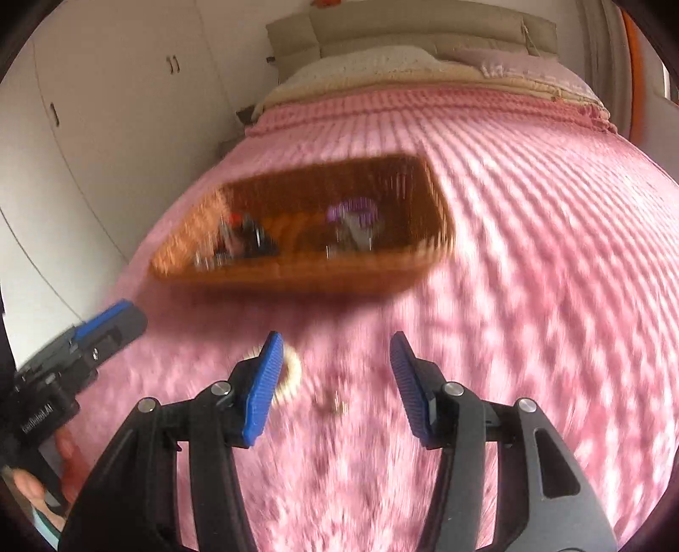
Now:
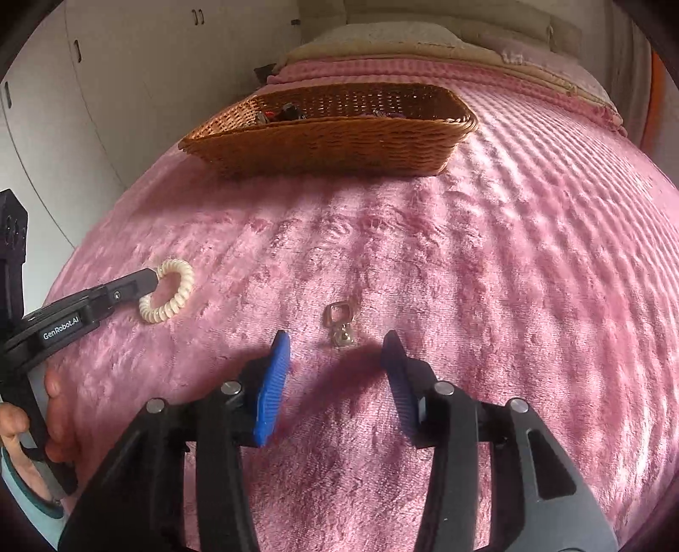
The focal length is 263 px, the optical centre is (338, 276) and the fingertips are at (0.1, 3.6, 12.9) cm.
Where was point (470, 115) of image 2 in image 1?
[446, 225]
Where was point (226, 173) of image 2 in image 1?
[201, 288]
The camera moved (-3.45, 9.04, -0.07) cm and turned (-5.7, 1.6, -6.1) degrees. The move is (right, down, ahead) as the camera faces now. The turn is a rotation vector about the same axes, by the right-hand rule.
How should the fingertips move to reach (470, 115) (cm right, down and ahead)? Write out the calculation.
Same point in image 1: (446, 225)
Lens distortion: too large to triangulate
Estimated depth ≈ 16.7 cm
Right of the camera ≈ 10.9 cm
Down from the camera ≈ -13.3 cm
From the fingertips = (right, down, depth) − fingertips = (10.9, -13.3, 16.7) − (0.1, 3.6, 12.9) = (10.8, -16.9, 3.8) cm
Between the fingers? no
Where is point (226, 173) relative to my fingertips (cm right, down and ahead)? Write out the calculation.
Same point in image 1: (201, 288)
Lens distortion: too large to triangulate
Estimated depth ≈ 25.2 cm
Right of the camera ≈ -12.3 cm
Down from the camera ≈ -11.2 cm
From the fingertips = (right, down, depth) − fingertips = (-12.3, -11.2, 25.2) − (0.1, 3.6, 12.9) = (-12.4, -14.8, 12.3) cm
Between the fingers? no
